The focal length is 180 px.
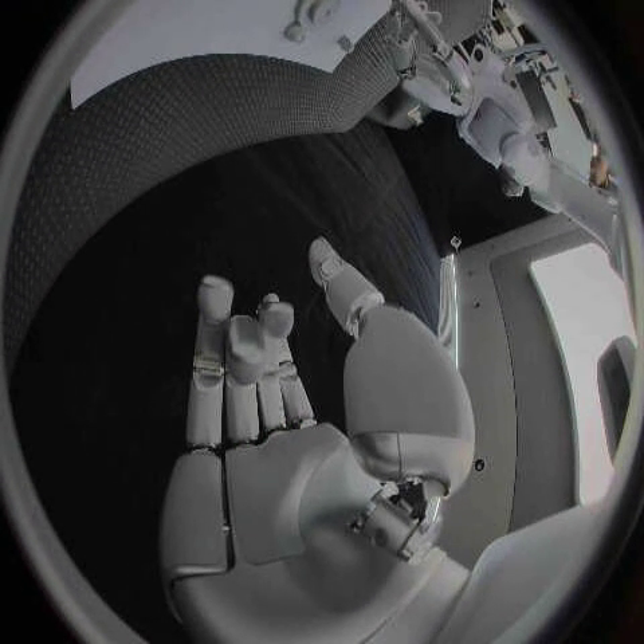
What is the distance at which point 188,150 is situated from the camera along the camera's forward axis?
0.599 ft
